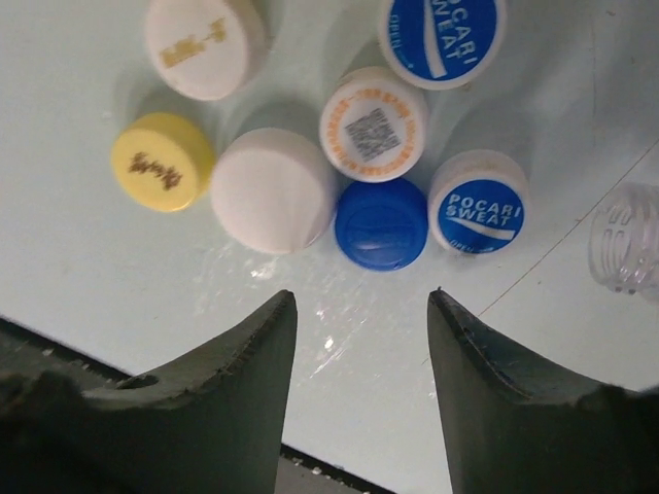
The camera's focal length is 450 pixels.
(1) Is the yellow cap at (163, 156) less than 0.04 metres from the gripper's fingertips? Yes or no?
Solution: no
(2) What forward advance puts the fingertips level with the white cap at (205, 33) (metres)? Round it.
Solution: roughly 0.03 metres
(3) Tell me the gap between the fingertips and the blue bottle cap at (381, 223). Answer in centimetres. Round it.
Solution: roughly 3 centimetres
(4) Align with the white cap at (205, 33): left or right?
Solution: left
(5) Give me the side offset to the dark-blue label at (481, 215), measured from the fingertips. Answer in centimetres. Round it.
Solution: right 3 centimetres
